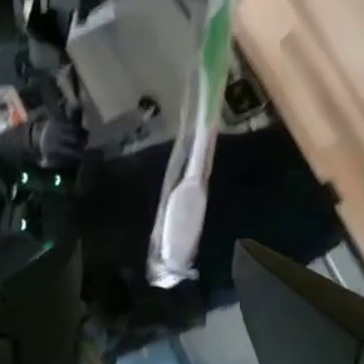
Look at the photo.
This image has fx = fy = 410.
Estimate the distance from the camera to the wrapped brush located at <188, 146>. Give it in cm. 16.2
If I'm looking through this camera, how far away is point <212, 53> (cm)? 16.8
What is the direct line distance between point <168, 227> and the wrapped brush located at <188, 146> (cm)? 3.3
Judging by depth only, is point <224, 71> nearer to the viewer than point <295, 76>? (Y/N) Y
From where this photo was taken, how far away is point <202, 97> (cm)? 16.4
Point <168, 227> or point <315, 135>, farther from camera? point <315, 135>
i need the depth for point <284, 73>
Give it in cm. 43.8
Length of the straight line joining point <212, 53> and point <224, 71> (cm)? 0.8
